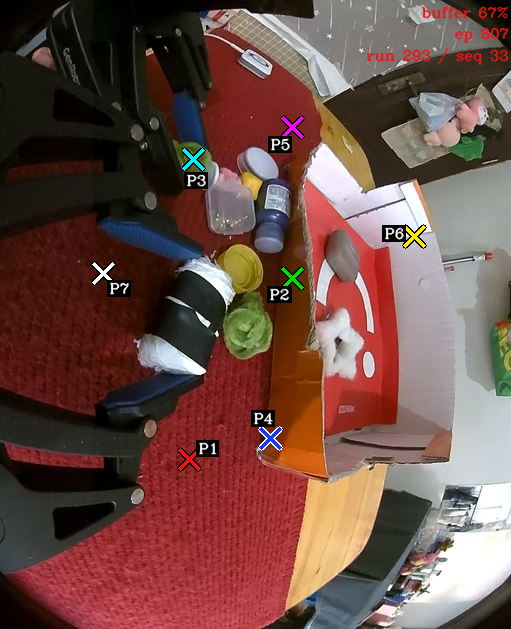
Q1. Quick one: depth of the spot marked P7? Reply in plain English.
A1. Roughly 101 mm from the viewpoint.

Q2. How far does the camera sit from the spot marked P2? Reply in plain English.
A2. It's roughly 153 mm from the lens.

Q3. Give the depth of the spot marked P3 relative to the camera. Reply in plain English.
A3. 123 mm or so.

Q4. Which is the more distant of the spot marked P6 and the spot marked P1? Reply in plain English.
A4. The spot marked P6 is further.

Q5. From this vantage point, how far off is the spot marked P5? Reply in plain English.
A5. Roughly 262 mm.

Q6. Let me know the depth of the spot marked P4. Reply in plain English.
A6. The camera is 141 mm from the spot marked P4.

